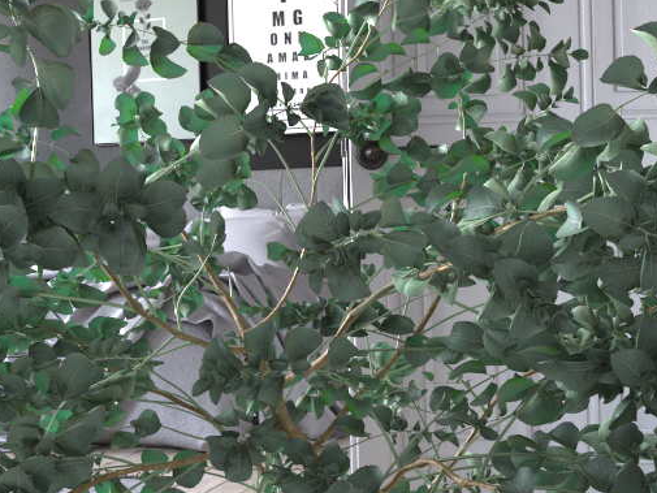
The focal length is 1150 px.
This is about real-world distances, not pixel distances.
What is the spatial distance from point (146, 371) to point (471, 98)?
1769mm

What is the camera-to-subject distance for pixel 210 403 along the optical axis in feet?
14.5

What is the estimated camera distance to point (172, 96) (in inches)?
299

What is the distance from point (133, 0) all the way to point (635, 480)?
7.28 m

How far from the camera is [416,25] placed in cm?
113

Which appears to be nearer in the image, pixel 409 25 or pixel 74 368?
pixel 74 368

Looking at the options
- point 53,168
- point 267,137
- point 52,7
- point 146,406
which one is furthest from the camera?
point 146,406

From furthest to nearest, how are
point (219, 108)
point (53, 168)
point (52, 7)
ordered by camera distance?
point (53, 168) → point (219, 108) → point (52, 7)

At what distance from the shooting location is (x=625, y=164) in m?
0.74

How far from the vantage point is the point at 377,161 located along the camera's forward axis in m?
2.83

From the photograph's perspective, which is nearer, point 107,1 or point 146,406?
point 107,1

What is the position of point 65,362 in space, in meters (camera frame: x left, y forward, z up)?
(0.18, 0.80, -0.08)

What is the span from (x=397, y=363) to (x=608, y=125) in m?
0.64

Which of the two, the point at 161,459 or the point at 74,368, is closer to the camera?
the point at 74,368

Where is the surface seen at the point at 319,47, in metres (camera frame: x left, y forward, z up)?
(0.01, 1.16, 0.20)

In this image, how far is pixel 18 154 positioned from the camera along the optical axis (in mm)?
1280

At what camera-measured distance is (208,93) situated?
1.24m

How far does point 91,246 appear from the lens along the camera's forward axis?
0.76 metres

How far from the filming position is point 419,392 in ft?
3.92

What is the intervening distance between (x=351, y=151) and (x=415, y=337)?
177 cm

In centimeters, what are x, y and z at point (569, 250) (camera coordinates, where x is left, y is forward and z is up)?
(-16, 77, 0)

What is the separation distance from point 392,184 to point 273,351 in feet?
1.17

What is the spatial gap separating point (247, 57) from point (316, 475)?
38cm
